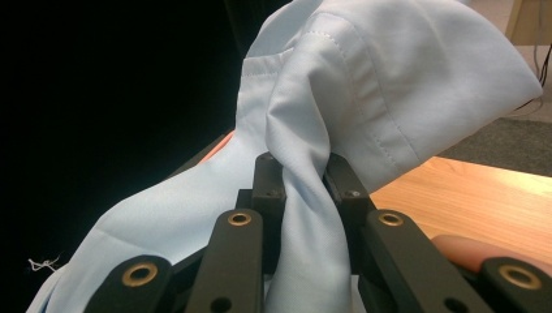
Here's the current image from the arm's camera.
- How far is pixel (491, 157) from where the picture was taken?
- 121.3 centimetres
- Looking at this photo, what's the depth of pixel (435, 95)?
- 9.5 centimetres
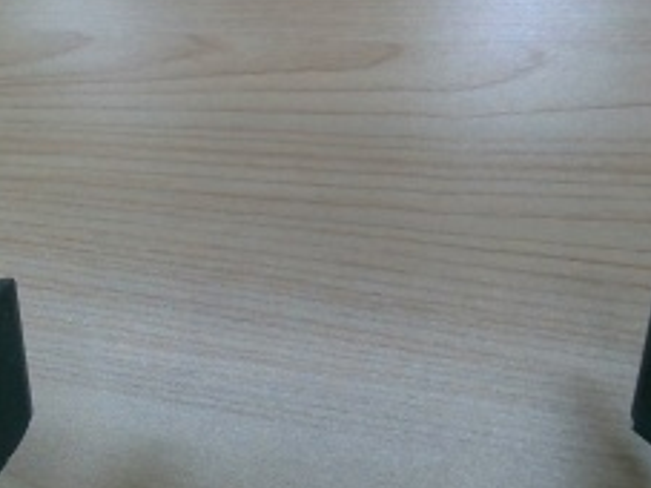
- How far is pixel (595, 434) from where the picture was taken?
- 10.4 centimetres
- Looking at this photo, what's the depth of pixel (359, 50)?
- 15.6 centimetres
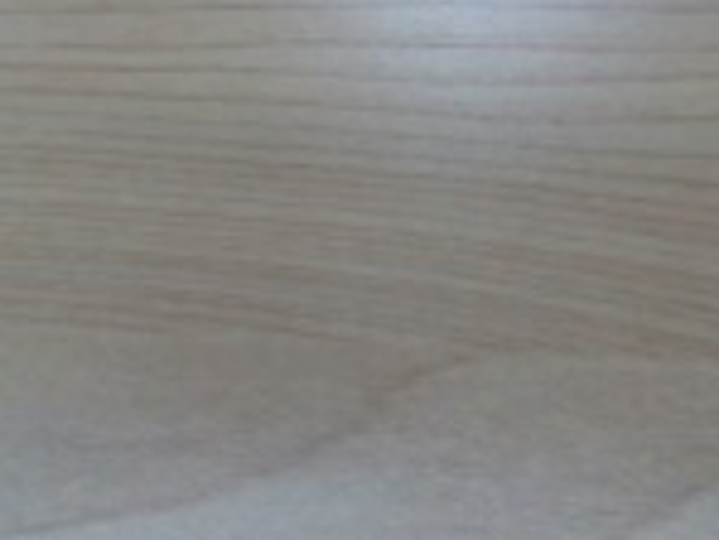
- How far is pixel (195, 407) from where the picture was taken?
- 11.0 centimetres
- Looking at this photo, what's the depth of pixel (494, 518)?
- 10.4 centimetres
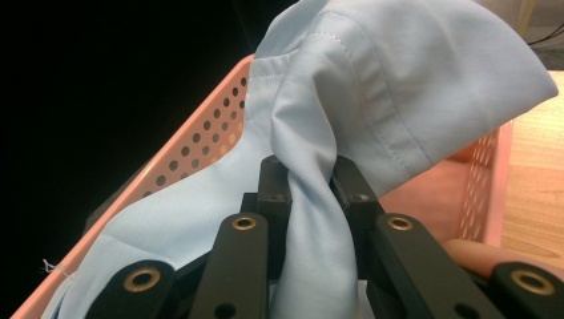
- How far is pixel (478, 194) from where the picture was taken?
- 15.6 centimetres
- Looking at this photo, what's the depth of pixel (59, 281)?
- 16.7 centimetres
